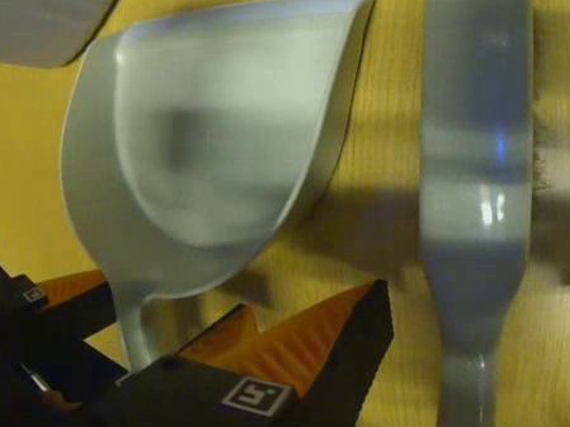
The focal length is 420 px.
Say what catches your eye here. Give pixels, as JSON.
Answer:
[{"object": "broom", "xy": [476, 130]}]

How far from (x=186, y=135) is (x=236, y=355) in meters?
0.14

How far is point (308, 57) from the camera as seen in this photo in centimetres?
17.1

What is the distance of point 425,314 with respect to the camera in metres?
0.16

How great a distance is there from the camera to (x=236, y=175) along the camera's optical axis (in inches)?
7.86

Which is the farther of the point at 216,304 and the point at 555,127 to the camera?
the point at 216,304

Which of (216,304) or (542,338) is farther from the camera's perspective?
(216,304)

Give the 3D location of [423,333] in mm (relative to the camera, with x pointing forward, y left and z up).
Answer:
(165, -55, -59)

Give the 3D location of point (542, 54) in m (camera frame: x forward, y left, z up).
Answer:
(0.124, -0.094, 0.070)

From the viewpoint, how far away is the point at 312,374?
0.302 ft

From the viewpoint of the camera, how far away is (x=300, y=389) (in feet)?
0.28

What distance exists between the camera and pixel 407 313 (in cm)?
16.7

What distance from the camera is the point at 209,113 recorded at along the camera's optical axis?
0.669ft

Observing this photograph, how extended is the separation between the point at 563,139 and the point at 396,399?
0.16 metres

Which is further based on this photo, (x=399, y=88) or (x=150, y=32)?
(x=150, y=32)

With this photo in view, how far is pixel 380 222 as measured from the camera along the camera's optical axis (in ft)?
0.55

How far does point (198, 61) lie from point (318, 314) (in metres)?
0.16

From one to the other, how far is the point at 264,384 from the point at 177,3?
23.3 centimetres
